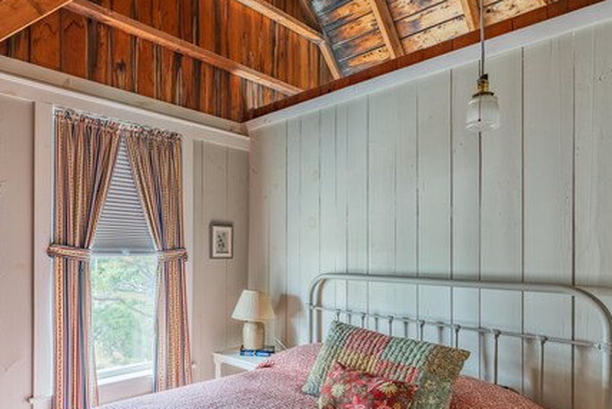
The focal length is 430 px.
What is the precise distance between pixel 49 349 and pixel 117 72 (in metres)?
1.75

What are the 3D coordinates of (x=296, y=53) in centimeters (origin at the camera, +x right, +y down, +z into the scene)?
(-10, -131, 392)

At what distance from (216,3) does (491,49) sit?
2.00 m

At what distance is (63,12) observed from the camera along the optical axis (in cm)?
249

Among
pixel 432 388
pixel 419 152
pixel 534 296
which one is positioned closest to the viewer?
pixel 432 388

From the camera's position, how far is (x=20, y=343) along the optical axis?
2107mm

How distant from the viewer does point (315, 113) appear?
3.07 m

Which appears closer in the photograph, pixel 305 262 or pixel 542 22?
pixel 542 22

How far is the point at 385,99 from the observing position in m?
2.71

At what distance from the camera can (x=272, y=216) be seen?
325cm

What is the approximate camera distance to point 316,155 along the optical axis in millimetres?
3029

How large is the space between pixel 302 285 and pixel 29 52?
219 centimetres

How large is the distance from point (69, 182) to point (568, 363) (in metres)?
2.67

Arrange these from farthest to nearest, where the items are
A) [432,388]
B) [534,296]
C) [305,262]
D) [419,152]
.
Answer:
[305,262] → [419,152] → [534,296] → [432,388]

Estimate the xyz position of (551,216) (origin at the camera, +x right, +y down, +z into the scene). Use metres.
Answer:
(1.10, 0.07, 2.10)

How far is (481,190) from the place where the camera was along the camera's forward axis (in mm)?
2299

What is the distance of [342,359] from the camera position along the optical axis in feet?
6.68

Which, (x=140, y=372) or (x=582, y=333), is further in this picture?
(x=140, y=372)

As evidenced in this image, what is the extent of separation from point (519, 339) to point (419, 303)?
499mm

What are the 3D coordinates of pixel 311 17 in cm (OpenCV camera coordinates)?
(2, -163, 397)

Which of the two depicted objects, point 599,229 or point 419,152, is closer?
point 599,229

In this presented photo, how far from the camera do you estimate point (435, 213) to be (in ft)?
7.97

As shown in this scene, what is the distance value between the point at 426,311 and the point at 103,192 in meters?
1.99
